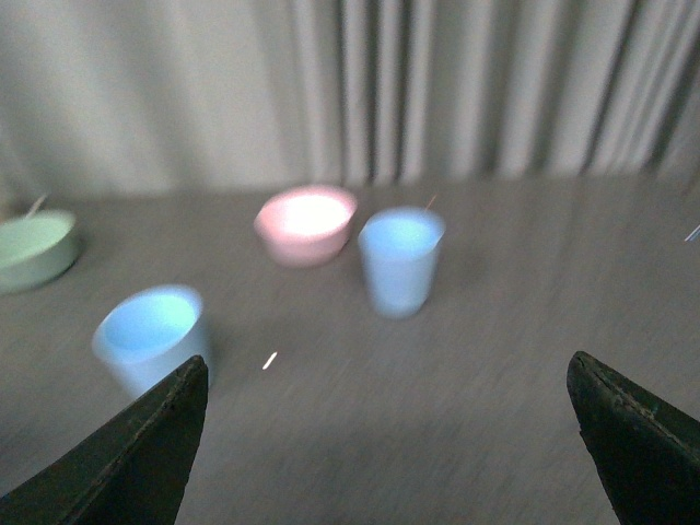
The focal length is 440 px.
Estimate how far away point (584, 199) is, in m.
0.629
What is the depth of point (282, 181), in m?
0.723
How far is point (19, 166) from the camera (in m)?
0.705
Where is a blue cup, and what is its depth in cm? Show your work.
Position in the image: (399, 240)
Opposite edges: (361, 252), (434, 269)
Size in pixels = sqrt((434 - 361)^2 + (269 - 252)^2) = 75 px
Physical size ≈ 7.3 cm
Depth = focal length * physical size / size in pixels = 440 * 7.3 / 75 = 42.8 cm
